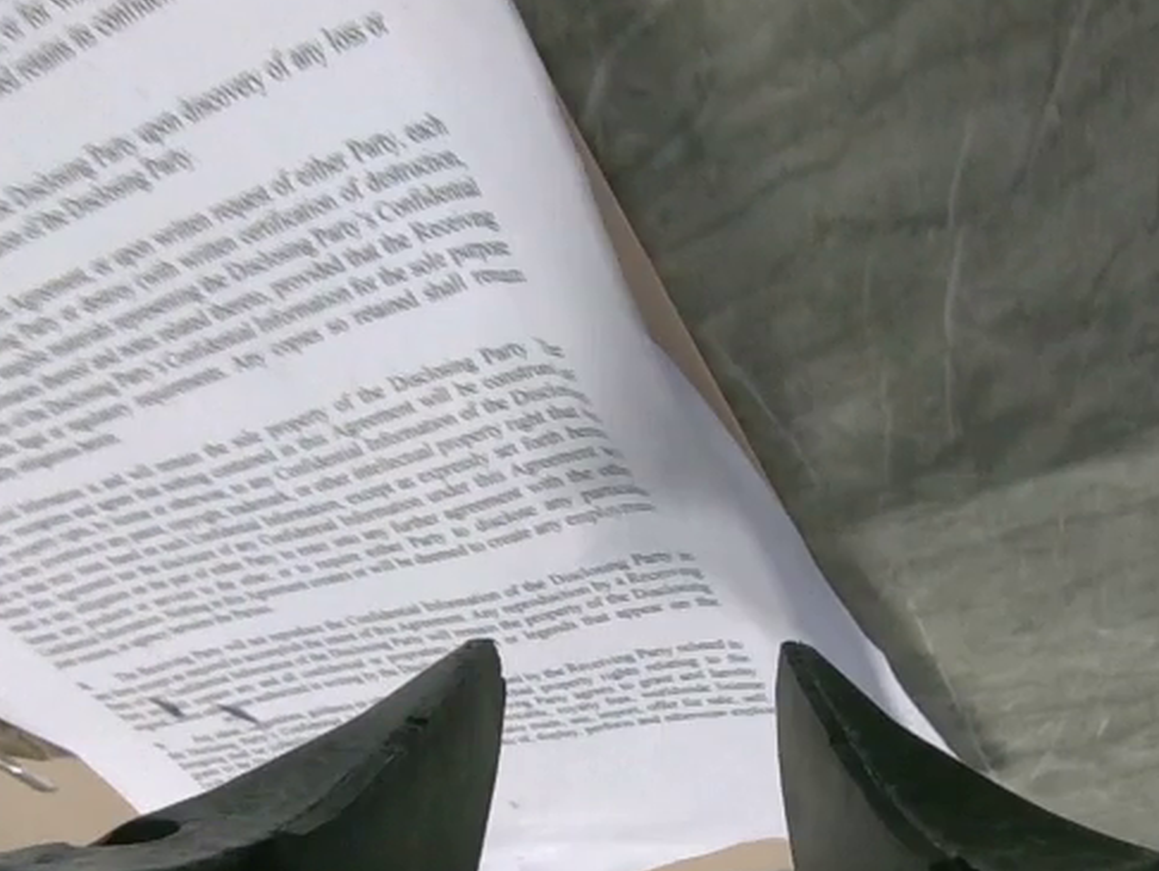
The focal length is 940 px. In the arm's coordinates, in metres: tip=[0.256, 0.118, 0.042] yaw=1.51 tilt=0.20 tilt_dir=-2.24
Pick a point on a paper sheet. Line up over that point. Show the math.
Paper sheet: pixel (282, 397)
Going straight down, the gripper lands at: (669, 536)
Error right in the picture ≈ -0.067 m
Error up in the picture ≈ 0.025 m
Picture right, in the arm's axes = (cos(yaw), sin(yaw)) = (cos(1.51), sin(1.51)) = (0.061, 0.998)
Picture up, in the arm's axes = (-sin(yaw), cos(yaw)) = (-0.998, 0.061)
Move = error right × picture right + error up × picture up = -0.067 × (0.061, 0.998) + 0.025 × (-0.998, 0.061) = (-0.029, -0.065) m
Target = tip + move = (0.256, 0.118) + (-0.029, -0.065) = (0.227, 0.053) m
Distance to move = √((-0.029)² + (-0.065)²) = 0.071 m
Already lined up (within 0.02 m)? 0.071 ≥ 0.02, so no
